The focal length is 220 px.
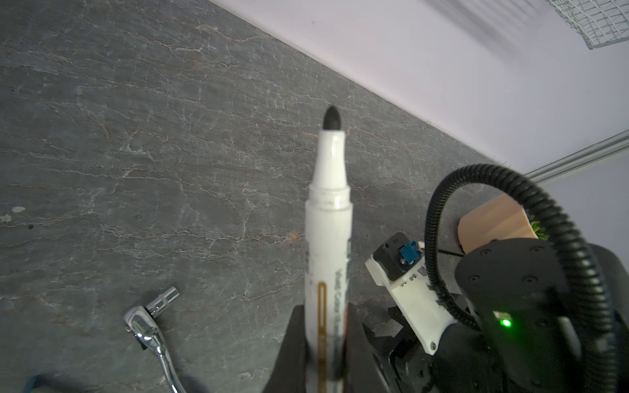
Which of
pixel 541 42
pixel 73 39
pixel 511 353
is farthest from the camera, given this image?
pixel 541 42

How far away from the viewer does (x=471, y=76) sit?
1.603 feet

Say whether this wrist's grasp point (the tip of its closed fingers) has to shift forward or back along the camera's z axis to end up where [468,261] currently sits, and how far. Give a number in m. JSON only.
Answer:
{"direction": "forward", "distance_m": 0.064}

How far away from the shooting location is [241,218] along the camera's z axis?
275mm

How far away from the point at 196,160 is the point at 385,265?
25.1cm

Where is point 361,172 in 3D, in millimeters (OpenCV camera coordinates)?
(76, -35, 394)

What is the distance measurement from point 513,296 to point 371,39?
48.3 centimetres

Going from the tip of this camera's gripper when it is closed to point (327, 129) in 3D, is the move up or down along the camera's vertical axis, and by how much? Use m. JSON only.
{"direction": "up", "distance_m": 0.066}

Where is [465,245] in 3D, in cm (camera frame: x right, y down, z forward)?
(27.6, 9.1, 41.6)

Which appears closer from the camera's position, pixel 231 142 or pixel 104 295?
pixel 104 295

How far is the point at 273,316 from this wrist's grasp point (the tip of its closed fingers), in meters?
0.180

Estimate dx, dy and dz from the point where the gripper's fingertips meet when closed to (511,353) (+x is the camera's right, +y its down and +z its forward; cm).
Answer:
(10.6, 3.1, 2.6)

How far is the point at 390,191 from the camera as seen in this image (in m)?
0.406

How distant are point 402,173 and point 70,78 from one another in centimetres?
49.9

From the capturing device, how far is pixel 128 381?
18.4 cm

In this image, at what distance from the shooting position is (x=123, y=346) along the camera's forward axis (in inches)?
7.50

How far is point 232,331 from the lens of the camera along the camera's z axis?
227mm

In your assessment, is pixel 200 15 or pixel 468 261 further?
pixel 200 15

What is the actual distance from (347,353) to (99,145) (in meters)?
0.319

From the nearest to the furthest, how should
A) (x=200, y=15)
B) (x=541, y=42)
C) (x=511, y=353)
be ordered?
(x=511, y=353) → (x=200, y=15) → (x=541, y=42)

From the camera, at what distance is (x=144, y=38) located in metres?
0.317

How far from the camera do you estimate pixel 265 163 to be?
1.047ft

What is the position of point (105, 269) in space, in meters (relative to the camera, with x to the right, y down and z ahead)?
(-0.198, 0.066, 0.205)

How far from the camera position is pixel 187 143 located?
0.283 meters

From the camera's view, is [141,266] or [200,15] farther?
[200,15]

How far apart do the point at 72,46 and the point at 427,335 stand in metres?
0.494

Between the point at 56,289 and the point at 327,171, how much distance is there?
27.2cm
